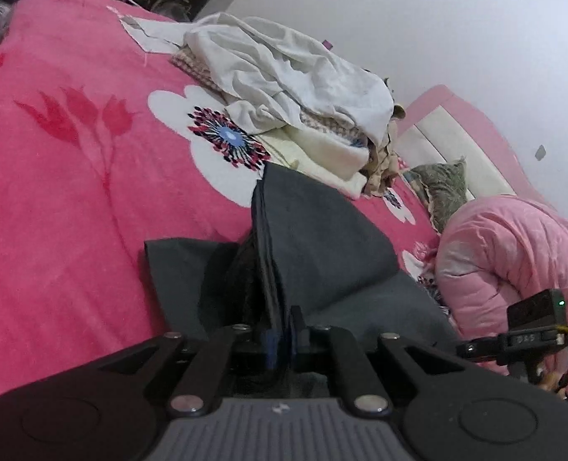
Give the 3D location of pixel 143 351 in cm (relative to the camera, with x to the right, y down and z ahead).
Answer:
(-4.2, 3.6, 8.0)

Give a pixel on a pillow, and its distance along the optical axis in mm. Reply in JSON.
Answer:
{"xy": [444, 188], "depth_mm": 1213}

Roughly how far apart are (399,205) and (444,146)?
2.643 feet

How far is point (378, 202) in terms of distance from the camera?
74.2 centimetres

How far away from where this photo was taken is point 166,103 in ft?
1.12

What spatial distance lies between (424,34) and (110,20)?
5.756 ft

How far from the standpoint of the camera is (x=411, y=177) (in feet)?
4.30

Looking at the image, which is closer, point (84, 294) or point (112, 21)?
point (84, 294)

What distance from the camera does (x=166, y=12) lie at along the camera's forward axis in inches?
60.75

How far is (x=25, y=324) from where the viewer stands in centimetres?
10.6

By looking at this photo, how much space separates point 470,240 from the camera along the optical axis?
548mm

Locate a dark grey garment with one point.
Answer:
(319, 238)

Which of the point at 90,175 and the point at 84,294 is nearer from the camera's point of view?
the point at 84,294

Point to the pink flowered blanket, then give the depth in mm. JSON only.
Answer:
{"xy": [47, 163], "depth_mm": 170}

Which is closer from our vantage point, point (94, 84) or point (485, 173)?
point (94, 84)

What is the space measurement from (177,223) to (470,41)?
192.9 centimetres

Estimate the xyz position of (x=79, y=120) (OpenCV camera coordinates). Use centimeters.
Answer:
(-17.9, -9.8, 21.7)

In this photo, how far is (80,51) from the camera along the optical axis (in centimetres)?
28.0

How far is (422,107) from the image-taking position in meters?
1.50

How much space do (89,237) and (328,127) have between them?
0.45m

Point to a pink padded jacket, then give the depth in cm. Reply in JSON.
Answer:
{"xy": [519, 255], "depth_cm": 50.1}
